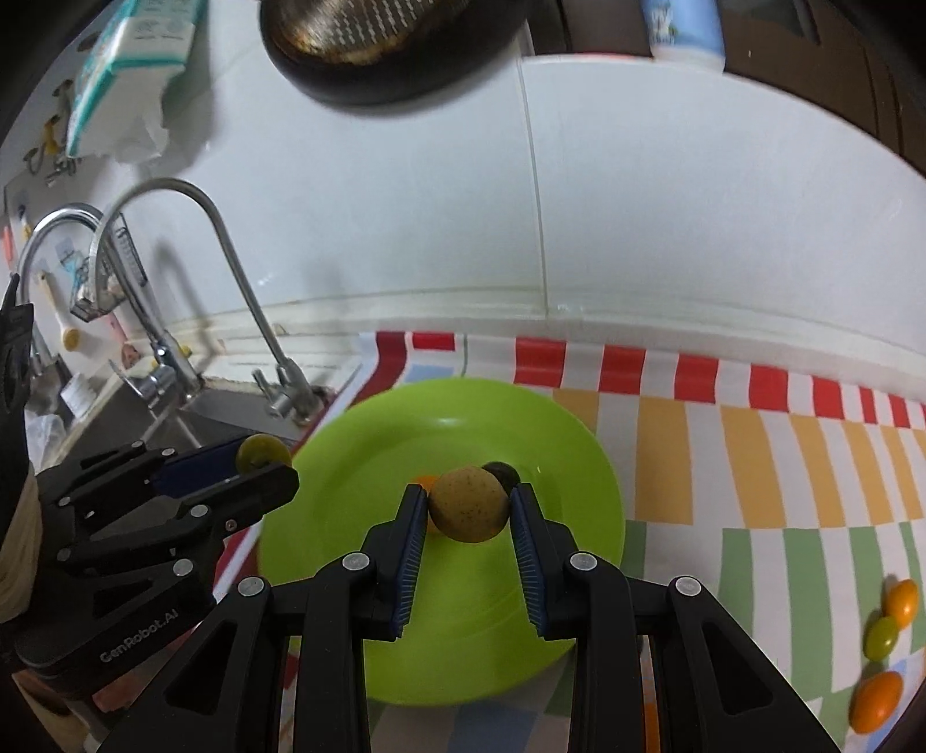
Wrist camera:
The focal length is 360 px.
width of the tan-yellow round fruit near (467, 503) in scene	2.6cm
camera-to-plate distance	13.9cm
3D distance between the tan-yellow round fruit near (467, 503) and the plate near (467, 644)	8.6cm
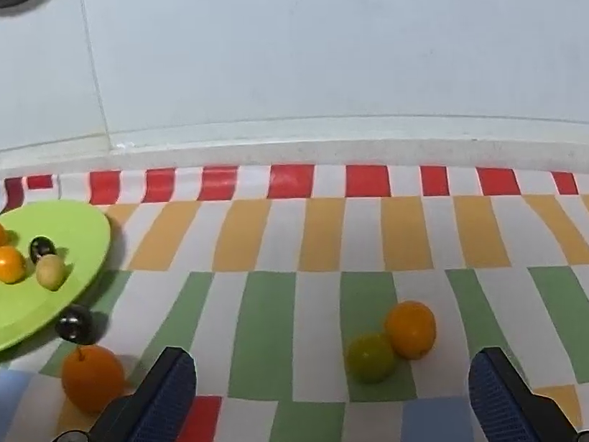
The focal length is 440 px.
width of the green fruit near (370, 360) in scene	2.8cm
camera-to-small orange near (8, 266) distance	30.0cm
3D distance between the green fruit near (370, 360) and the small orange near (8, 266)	30.5cm
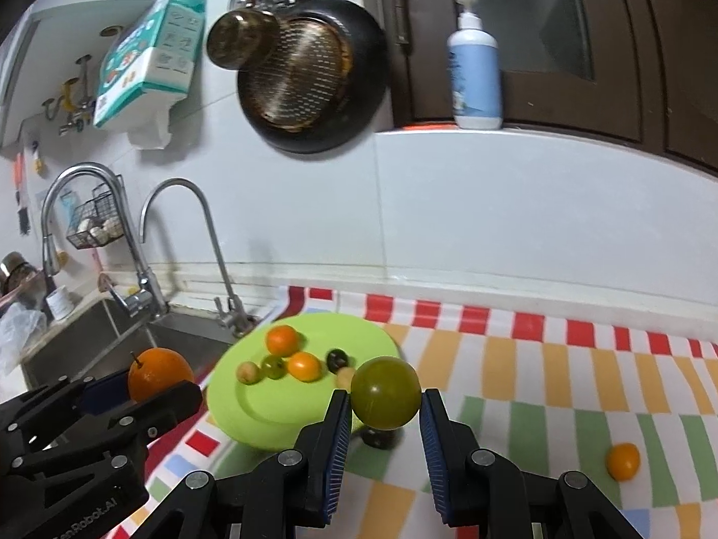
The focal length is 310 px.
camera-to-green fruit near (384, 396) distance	11.2cm
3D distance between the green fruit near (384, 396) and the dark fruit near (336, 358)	22.5cm
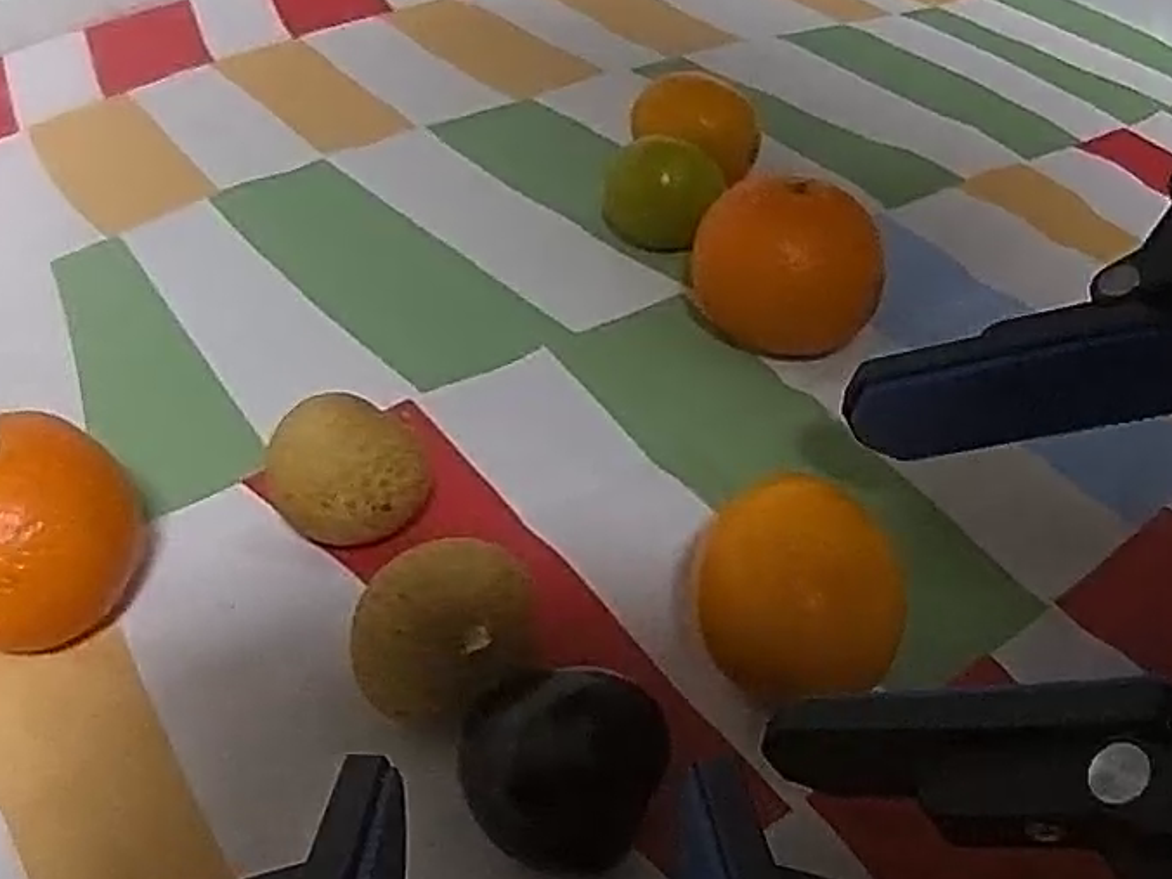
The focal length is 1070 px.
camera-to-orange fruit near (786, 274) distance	20.3cm
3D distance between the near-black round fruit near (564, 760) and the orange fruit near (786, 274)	11.7cm
